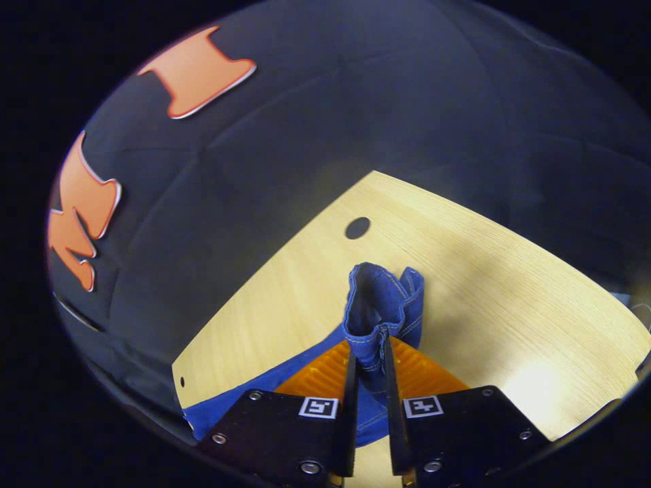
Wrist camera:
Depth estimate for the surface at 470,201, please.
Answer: Depth: 20.4 in.
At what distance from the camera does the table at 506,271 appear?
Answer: Around 7.2 in.
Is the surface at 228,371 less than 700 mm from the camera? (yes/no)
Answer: yes
